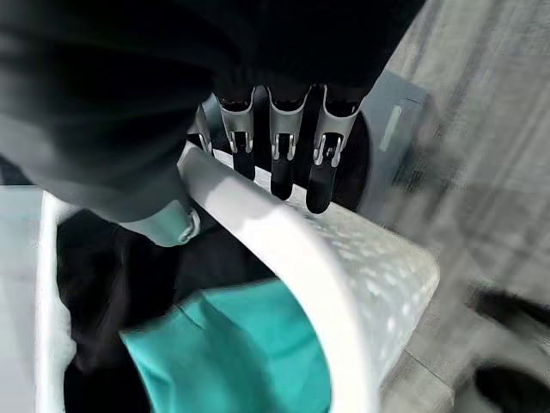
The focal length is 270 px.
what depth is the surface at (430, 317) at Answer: 69.6 cm
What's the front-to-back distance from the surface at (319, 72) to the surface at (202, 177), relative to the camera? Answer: 3.1 cm
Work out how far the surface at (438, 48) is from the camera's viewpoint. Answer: 61.3 cm
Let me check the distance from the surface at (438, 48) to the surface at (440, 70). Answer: 5.0 cm
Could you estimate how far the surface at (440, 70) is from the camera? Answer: 61.6 cm
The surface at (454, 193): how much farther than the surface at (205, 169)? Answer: 52.7 cm
